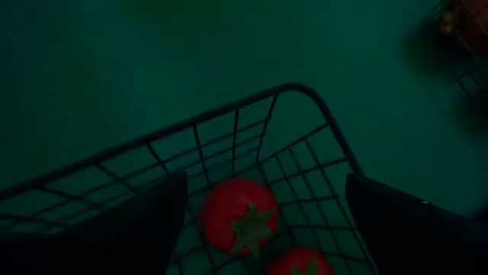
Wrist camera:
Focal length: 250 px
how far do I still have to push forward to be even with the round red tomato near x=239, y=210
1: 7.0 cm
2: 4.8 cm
1
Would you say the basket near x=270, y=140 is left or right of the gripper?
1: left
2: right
2
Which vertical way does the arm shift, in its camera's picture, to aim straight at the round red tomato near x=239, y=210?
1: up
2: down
2
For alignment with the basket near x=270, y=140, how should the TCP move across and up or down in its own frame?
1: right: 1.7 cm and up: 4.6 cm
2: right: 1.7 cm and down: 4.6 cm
2
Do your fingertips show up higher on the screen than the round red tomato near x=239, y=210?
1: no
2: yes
2
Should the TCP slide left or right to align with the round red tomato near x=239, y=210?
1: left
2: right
1
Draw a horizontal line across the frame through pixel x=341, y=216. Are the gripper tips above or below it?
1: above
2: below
1
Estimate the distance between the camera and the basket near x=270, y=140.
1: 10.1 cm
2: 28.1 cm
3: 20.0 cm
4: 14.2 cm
2
